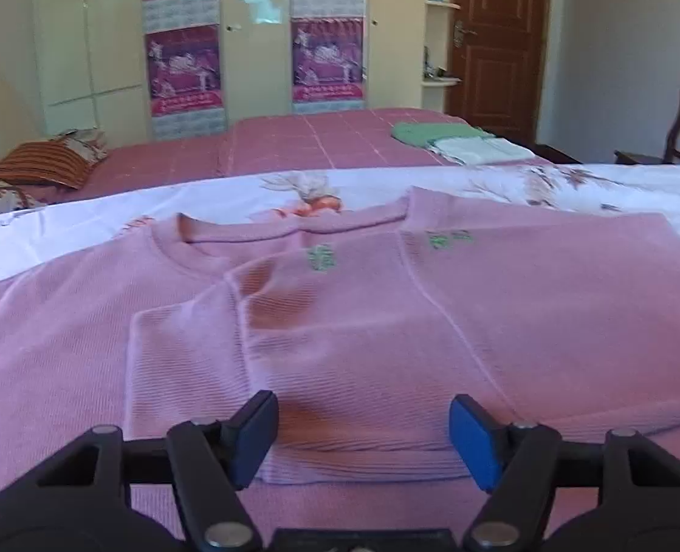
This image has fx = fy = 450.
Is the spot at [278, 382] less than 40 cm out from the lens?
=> Yes.
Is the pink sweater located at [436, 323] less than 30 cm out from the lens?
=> Yes.
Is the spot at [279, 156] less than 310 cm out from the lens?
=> Yes.
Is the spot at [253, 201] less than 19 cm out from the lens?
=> No.
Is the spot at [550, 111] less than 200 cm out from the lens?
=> No.
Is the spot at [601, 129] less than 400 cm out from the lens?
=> Yes.
